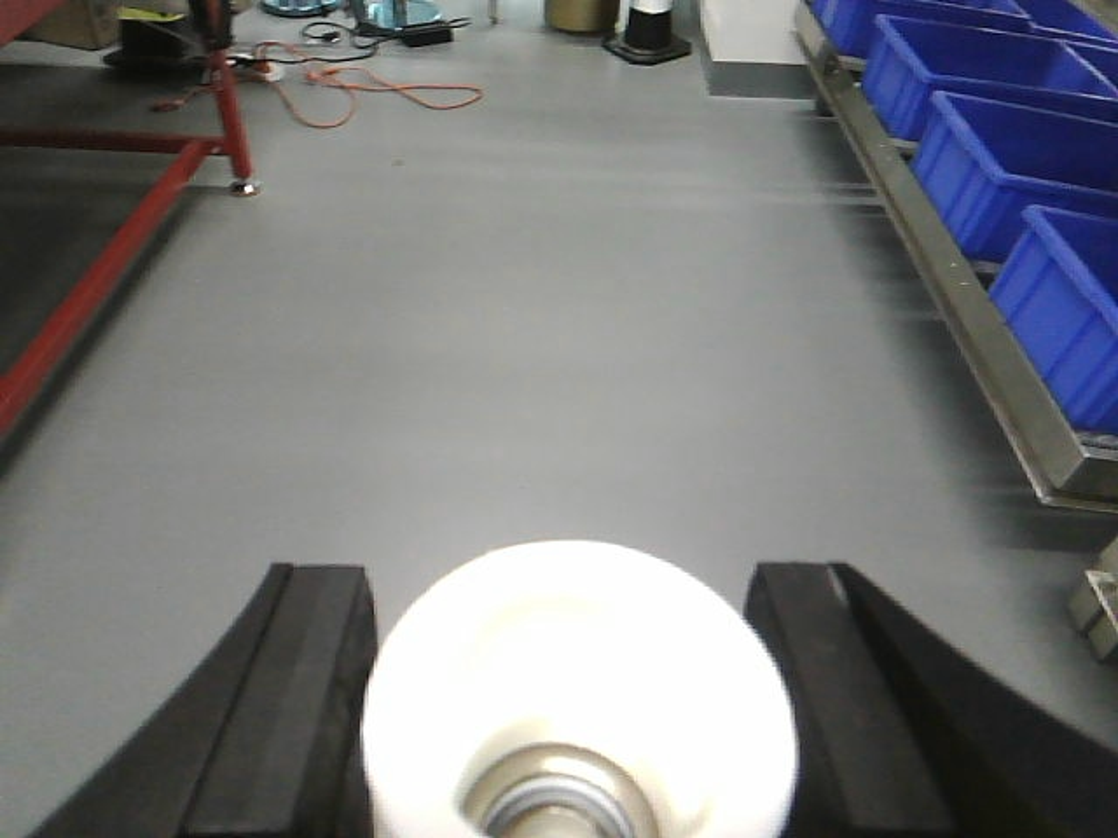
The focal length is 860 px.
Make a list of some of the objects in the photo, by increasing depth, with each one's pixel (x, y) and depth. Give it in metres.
metal rack: [1064, 467], 1.245 m
blue plastic bin: [1057, 290], 1.304 m
blue plastic bin: [980, 163], 1.524 m
red metal frame: [28, 376], 1.552 m
blue plastic bin: [910, 60], 1.846 m
orange cable: [315, 72], 2.845 m

